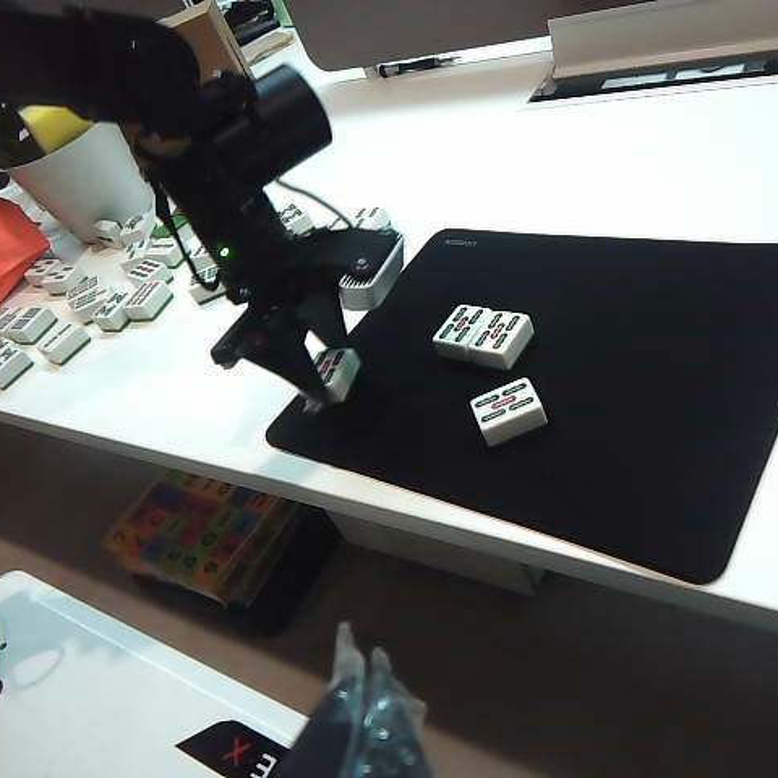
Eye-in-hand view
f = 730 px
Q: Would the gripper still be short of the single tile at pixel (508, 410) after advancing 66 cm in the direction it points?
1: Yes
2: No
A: 2: No
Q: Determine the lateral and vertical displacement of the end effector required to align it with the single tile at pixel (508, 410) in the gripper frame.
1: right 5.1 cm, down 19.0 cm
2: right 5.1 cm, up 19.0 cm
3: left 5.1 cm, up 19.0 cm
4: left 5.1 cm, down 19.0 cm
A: 1: right 5.1 cm, down 19.0 cm
